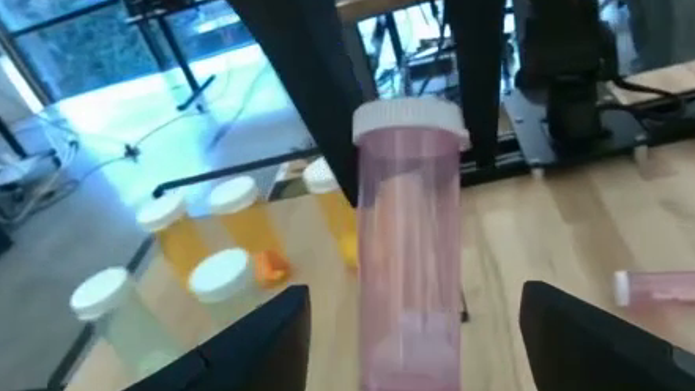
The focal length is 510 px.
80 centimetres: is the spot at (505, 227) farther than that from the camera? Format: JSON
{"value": false}

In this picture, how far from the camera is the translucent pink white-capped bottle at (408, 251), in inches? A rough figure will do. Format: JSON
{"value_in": 4}

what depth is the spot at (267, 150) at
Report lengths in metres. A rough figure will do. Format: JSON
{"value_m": 3.01}

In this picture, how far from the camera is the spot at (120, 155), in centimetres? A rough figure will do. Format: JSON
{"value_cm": 383}

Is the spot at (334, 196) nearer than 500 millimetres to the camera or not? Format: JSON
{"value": true}

